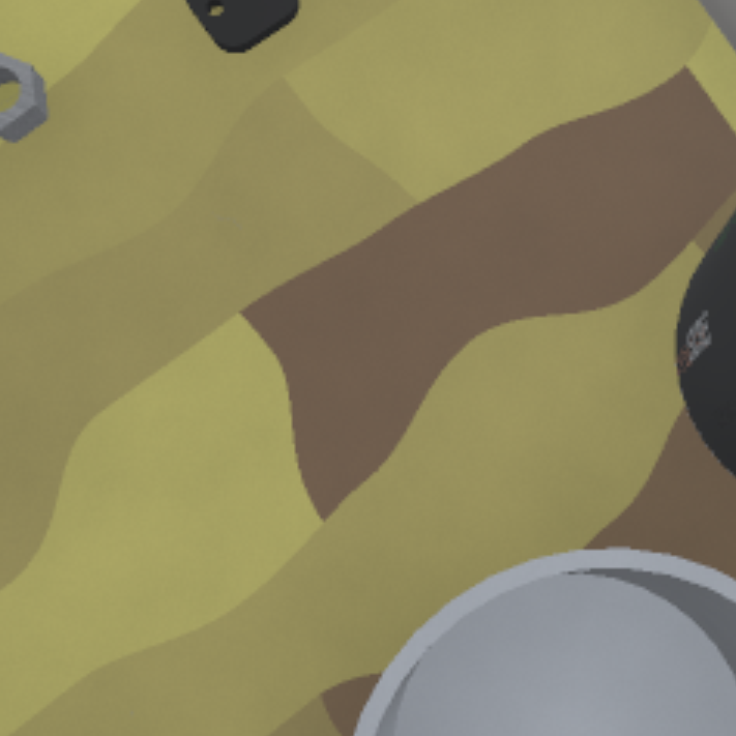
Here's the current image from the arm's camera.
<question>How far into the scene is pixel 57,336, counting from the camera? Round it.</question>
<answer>27 centimeters or so.</answer>
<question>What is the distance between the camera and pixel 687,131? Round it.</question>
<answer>Depth: 27 centimeters.</answer>
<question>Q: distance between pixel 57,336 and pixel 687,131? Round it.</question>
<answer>Around 15 centimeters.</answer>
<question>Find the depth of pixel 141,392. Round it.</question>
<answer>I'd say 27 centimeters.</answer>
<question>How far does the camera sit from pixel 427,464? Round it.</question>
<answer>The depth is 26 centimeters.</answer>
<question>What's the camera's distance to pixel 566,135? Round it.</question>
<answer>Estimated at 27 centimeters.</answer>
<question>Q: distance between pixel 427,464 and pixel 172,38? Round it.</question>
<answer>That's roughly 11 centimeters.</answer>
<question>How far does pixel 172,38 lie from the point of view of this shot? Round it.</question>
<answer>Approximately 28 centimeters.</answer>
